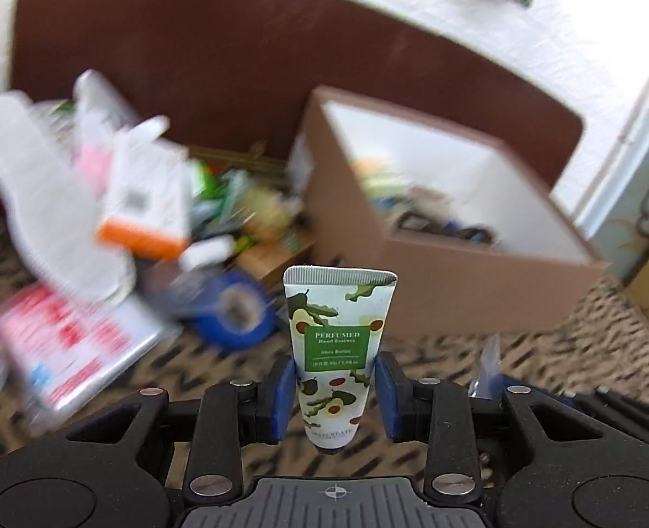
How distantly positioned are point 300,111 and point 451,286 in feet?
0.93

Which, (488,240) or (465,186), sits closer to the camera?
(488,240)

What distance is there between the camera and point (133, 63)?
37.9 cm

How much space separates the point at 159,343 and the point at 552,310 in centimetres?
39.6

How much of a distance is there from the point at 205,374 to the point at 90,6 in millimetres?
386

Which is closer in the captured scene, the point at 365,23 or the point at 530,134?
the point at 365,23

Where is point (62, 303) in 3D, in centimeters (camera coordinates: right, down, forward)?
(-17.4, 2.6, 23.3)

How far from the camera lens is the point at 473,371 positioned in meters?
0.36

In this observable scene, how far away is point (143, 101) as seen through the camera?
0.41 metres

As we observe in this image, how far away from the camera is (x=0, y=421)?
0.18 metres

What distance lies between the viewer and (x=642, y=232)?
3.231 ft

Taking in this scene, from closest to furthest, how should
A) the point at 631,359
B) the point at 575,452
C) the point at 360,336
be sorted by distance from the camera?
the point at 575,452 → the point at 360,336 → the point at 631,359

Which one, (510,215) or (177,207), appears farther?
(510,215)

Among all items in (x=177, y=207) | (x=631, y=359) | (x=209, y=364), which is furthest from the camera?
(x=631, y=359)

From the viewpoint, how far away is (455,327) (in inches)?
15.06

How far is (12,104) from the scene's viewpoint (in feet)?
0.85

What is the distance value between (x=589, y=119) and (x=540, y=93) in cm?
22.5

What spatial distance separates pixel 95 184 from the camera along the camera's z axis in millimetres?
285

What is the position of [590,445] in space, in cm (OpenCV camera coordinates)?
(5.2, 3.5, 6.2)

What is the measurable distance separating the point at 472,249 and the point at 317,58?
292 millimetres

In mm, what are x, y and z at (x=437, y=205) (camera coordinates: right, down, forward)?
(158, -81, 558)

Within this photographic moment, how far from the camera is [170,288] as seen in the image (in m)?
0.28

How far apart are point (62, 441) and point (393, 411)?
79 millimetres
